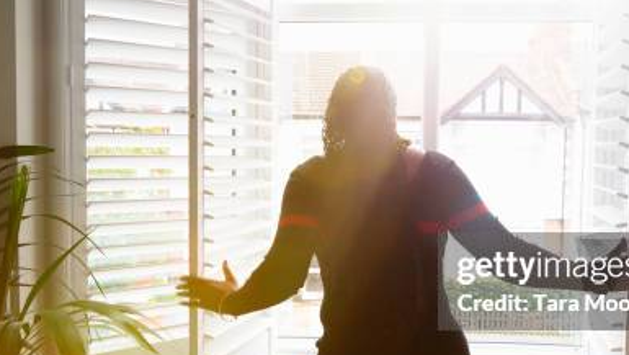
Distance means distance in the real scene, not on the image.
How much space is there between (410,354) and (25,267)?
108 cm

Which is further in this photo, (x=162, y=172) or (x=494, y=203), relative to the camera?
(x=494, y=203)

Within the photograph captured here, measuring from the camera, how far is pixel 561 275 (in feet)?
4.90

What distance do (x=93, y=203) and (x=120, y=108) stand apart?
0.29 metres

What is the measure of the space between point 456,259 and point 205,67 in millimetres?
1241

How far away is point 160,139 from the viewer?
75.9 inches

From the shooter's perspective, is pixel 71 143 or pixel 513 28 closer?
pixel 71 143

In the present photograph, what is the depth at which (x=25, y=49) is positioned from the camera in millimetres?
1790

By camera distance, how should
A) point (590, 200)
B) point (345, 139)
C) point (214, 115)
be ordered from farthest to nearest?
point (590, 200) > point (214, 115) > point (345, 139)

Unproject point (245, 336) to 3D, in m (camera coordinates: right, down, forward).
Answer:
(-0.21, 0.49, 2.04)

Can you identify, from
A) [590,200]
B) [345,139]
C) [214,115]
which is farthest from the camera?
[590,200]

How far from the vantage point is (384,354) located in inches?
55.6

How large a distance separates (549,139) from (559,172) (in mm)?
127

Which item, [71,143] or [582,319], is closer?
[71,143]

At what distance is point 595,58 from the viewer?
2143mm

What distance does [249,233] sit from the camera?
2.00 metres

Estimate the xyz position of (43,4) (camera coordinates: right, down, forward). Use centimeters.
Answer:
(-75, -48, 186)

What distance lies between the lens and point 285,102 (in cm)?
245

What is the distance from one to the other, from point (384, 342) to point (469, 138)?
1.18 meters

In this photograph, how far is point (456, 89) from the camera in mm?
2371

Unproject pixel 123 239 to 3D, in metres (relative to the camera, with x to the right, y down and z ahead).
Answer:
(-0.55, 0.18, 1.94)

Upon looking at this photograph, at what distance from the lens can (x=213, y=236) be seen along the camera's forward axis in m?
1.82

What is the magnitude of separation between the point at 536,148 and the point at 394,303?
124cm
